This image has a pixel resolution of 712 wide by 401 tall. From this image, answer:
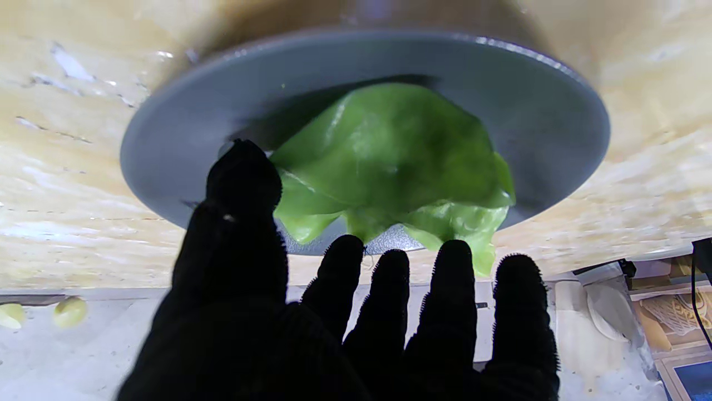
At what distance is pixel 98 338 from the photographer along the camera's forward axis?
45.7 centimetres

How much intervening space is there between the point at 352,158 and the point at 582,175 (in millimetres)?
92

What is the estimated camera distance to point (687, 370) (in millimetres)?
1178

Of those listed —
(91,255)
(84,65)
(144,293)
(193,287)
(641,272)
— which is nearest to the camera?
(193,287)

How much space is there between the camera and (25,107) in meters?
0.102

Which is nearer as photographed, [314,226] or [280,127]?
[280,127]

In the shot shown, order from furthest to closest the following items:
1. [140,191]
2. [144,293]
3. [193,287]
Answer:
1. [144,293]
2. [140,191]
3. [193,287]

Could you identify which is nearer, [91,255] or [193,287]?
[193,287]

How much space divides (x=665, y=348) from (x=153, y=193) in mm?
1853

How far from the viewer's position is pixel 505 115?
8.9 cm

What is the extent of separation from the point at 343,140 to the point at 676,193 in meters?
0.242

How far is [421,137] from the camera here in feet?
0.279

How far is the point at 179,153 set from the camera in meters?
0.098

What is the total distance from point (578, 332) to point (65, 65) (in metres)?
0.738

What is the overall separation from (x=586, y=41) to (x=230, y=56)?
0.319 ft

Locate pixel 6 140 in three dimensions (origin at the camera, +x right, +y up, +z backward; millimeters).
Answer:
(-138, 26, -118)

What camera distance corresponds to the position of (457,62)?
0.072 meters

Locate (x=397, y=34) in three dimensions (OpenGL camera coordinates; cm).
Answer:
(1.0, 3.6, -6.4)

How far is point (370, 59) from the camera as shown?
71mm

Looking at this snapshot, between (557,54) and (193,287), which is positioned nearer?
(193,287)

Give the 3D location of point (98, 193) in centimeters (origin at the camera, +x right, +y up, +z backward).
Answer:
(-14.0, 0.6, -16.5)

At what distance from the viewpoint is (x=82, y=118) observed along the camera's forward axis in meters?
0.108

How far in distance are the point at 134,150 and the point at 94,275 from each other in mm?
389
